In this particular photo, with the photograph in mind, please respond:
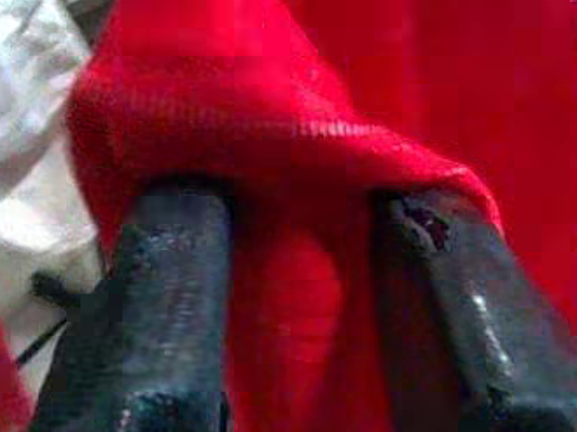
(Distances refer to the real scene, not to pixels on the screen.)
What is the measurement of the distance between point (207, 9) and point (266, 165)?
0.76 inches

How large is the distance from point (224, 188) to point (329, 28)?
31 millimetres

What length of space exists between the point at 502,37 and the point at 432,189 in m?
0.03

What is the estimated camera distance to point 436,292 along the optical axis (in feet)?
0.22

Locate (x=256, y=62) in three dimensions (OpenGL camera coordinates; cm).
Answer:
(-0.4, 1.7, -7.8)

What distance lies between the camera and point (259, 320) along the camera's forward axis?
0.10 m

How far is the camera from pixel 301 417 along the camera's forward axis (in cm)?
10.3

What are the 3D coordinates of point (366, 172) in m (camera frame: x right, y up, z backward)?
(0.008, 0.005, -0.078)

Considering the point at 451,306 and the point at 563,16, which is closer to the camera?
the point at 451,306

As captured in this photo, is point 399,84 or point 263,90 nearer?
point 263,90

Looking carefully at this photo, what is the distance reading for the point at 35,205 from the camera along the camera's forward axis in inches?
35.08

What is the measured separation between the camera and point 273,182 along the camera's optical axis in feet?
0.27

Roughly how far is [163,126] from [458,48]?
0.156ft

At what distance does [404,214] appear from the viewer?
77 millimetres

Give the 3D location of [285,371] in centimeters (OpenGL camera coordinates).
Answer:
(-0.1, -2.1, -10.0)

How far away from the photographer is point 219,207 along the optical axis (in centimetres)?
7.8

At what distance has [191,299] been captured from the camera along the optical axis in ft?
0.21

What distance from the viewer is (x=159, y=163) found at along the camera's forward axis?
0.267 feet

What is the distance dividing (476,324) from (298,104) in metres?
0.03

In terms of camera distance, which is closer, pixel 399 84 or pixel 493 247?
pixel 493 247
